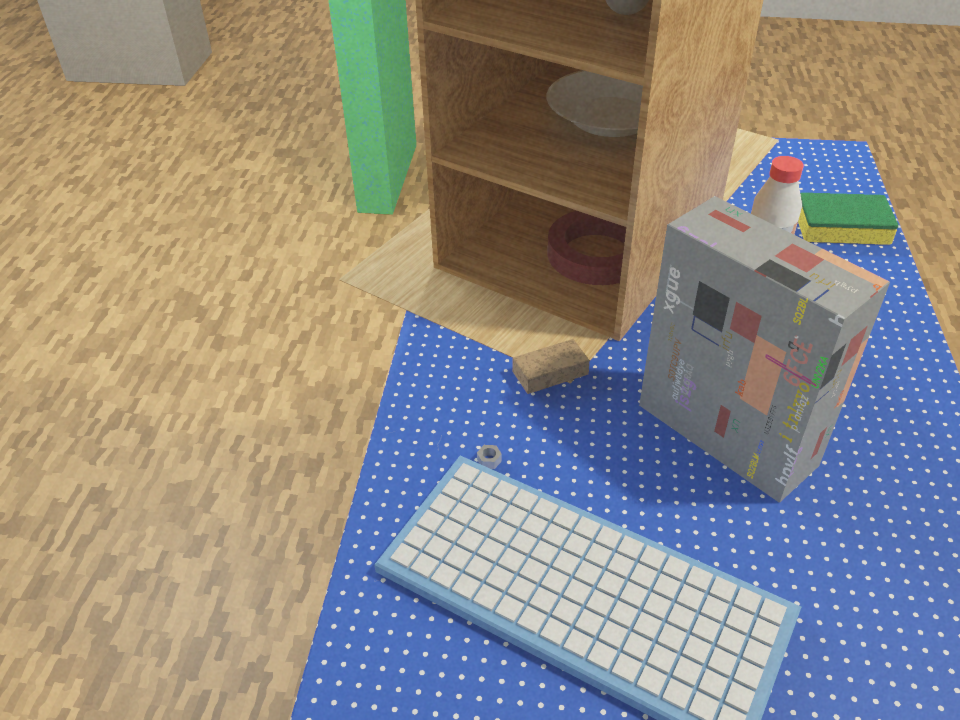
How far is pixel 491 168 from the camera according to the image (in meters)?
0.86

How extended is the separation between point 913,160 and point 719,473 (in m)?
2.60

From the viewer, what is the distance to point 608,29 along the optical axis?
77.0 cm

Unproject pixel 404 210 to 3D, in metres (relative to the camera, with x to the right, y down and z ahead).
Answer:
(-0.239, -0.472, 2.750)

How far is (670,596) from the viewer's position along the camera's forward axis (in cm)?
65.7

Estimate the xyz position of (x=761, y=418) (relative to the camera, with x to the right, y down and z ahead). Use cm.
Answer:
(22.8, 4.7, 70.7)

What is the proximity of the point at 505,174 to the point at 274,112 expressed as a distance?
2619 millimetres

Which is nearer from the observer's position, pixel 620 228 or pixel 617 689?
pixel 617 689

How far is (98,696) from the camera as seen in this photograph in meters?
1.60

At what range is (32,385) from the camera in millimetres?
2203

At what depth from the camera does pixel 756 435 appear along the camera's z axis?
0.72 meters

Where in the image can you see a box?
(550, 366)

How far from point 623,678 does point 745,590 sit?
12.1 centimetres

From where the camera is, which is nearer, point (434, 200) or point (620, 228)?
point (434, 200)

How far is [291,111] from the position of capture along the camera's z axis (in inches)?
127.74

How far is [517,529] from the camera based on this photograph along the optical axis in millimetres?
708

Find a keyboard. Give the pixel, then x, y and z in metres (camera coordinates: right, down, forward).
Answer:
[593, 597], at (0.086, 0.179, 0.658)

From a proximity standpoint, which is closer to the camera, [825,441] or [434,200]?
[825,441]

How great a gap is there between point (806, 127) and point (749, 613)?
281.0 centimetres
